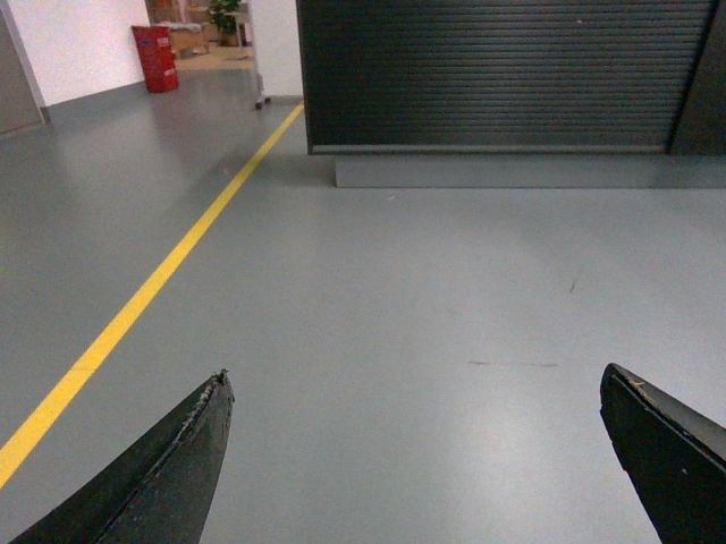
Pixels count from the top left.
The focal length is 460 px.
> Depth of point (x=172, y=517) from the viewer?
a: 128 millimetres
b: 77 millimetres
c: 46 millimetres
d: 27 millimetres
b: 77 millimetres
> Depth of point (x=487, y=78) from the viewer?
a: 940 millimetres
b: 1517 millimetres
b: 1517 millimetres
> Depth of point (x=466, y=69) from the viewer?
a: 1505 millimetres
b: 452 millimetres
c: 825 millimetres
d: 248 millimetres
a: 1505 millimetres
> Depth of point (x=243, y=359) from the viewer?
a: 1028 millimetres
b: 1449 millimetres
a: 1028 millimetres
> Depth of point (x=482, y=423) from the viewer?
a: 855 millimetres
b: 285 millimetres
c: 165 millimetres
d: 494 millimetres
a: 855 millimetres
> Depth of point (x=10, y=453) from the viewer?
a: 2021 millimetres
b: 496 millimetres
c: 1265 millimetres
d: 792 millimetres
d: 792 millimetres
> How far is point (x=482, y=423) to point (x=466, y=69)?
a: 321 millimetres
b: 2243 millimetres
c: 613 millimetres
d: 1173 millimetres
d: 1173 millimetres
